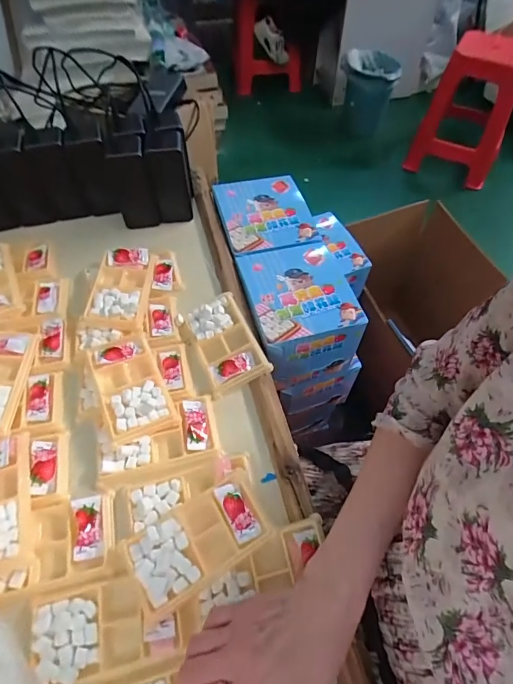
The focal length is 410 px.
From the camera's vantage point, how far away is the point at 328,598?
32.0 centimetres

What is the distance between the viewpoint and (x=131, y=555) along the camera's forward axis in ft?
1.291

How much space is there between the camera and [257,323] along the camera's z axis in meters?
0.544

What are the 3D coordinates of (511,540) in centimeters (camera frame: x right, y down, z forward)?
(13.4, 10.3, 21.3)

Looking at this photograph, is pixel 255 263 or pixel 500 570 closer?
pixel 500 570

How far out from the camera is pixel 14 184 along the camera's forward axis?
1.960 ft

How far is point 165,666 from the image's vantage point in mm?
362

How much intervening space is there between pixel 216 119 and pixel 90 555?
66.73 inches

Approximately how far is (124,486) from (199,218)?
42.5 centimetres

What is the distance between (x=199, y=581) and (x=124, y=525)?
10.4 cm

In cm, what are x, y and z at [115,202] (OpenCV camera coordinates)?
(-21.9, -21.9, 63.3)

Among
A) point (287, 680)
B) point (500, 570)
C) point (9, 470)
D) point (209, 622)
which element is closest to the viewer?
point (500, 570)

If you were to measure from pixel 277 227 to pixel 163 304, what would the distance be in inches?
8.78

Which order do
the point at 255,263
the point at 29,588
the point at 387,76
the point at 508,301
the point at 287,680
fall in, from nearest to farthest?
the point at 508,301, the point at 287,680, the point at 29,588, the point at 255,263, the point at 387,76

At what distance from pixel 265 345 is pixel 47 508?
0.981ft

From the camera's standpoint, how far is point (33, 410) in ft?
1.588

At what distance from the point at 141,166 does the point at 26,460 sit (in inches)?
16.05

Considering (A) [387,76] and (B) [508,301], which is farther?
(A) [387,76]

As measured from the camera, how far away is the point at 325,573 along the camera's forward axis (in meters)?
0.330

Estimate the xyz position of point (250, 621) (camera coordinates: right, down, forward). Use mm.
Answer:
(-4, 212, 319)

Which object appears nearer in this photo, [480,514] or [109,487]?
[480,514]

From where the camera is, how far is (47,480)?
445 millimetres

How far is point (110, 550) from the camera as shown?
41.2 cm
